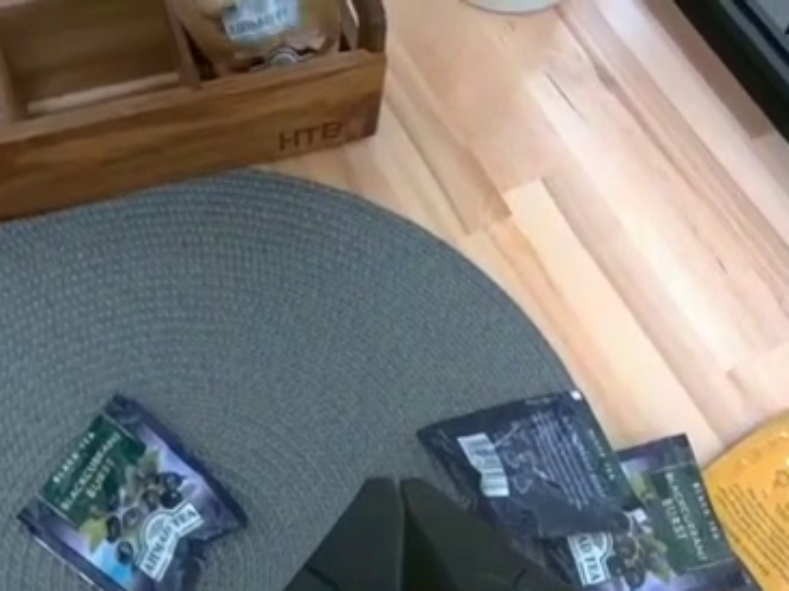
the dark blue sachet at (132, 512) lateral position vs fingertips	8.7cm left
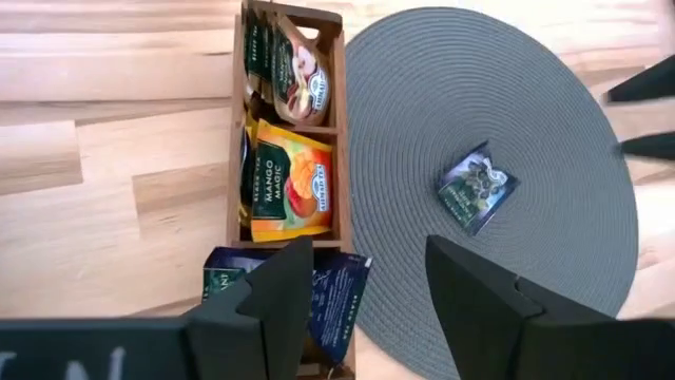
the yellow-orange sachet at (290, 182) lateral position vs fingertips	4.0cm left
